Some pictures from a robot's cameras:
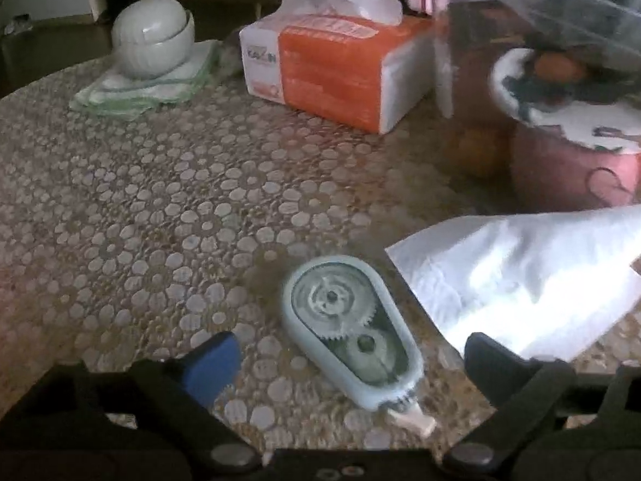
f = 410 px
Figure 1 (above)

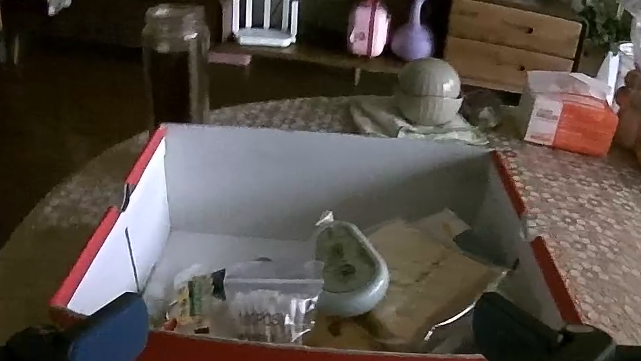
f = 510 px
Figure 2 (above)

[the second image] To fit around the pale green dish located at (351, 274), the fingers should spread 4.1 cm.
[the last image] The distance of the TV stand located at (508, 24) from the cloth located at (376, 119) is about 124.3 cm.
